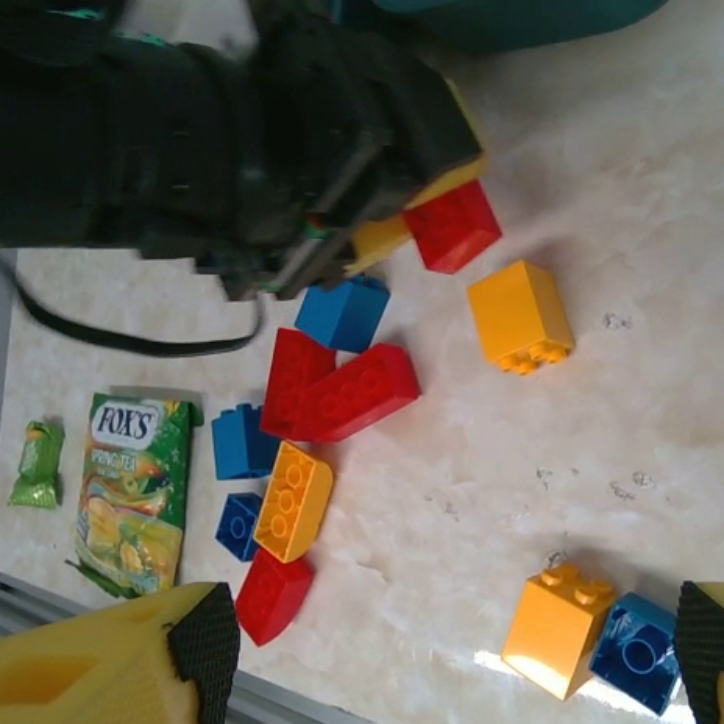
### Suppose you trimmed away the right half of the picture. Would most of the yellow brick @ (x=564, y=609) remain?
no

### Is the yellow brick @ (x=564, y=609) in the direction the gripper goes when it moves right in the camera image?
yes

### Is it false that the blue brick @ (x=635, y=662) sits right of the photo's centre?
no

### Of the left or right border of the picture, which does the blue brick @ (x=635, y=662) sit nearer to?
right

